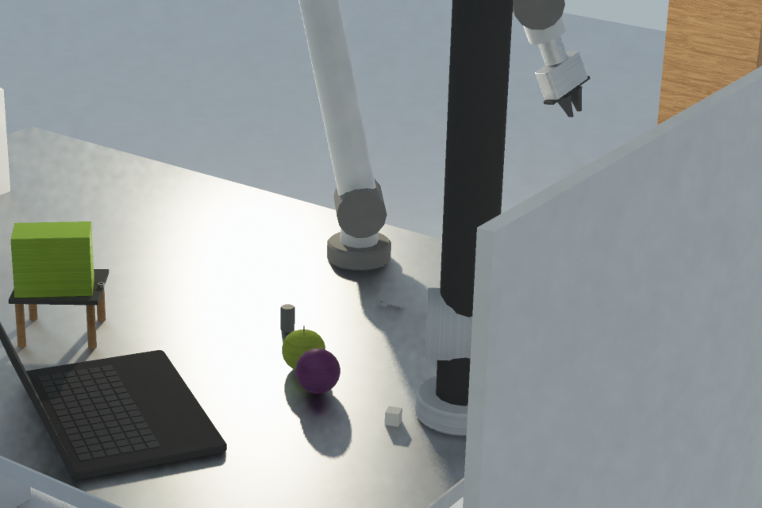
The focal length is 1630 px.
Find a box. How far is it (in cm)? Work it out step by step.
Position in the image: (52, 259)
Edge pixels: (11, 260), (92, 258)
Size in the image = √((92 − 11)² + (260 − 258)²) = 81 px
Real size ≈ 12.0 cm
Depth = focal length × real size ÷ size in the image = 1630 × 12.0 ÷ 81 = 241.5 cm
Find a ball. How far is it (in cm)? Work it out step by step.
Position in the image: (317, 371)
Edge pixels: (295, 371), (340, 371)
Size in the image = 340 − 295 = 45 px
Real size ≈ 6.5 cm
Depth = focal length × real size ÷ size in the image = 1630 × 6.5 ÷ 45 = 235.4 cm
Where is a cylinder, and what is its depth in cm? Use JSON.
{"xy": [287, 318], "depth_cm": 258.9}
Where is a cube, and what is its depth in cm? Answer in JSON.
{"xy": [393, 416], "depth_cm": 232.0}
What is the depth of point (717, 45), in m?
4.46
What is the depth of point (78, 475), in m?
2.17
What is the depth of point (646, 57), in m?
6.68
